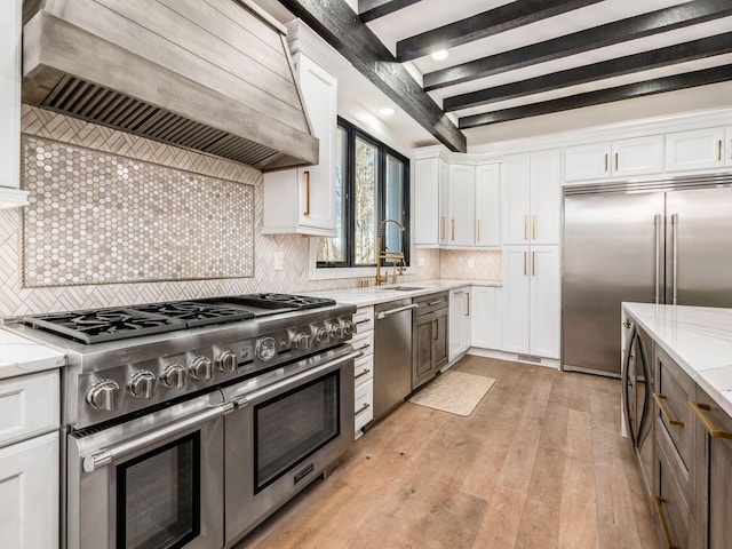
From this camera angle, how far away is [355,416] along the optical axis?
2.29m

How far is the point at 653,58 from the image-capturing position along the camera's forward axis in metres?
3.12

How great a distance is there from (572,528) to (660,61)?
360cm

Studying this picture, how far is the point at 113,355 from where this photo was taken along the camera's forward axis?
1037 millimetres

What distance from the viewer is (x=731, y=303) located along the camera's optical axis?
3.25 metres

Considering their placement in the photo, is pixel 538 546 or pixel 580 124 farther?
pixel 580 124

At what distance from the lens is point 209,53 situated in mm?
1638

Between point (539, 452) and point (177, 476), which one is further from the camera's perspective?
point (539, 452)

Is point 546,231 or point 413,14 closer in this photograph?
point 413,14

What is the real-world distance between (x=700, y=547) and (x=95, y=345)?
5.61ft

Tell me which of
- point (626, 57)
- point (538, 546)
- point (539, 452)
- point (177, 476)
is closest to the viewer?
point (177, 476)

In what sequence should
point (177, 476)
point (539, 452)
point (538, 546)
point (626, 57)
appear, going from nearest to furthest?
1. point (177, 476)
2. point (538, 546)
3. point (539, 452)
4. point (626, 57)

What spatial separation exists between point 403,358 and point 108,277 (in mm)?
2052

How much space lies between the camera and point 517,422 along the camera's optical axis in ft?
9.04

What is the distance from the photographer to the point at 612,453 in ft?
7.59

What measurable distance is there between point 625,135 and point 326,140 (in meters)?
3.15

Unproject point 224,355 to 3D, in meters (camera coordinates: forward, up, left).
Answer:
(1.36, -0.30, 0.52)

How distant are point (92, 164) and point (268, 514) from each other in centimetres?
168

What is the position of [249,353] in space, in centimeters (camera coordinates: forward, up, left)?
(148, -32, 46)

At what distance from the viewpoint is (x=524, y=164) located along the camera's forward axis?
13.8ft

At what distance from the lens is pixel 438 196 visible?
175 inches

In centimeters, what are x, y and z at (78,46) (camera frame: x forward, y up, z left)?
(114, 70, 88)

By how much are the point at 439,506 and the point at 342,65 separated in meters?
2.78
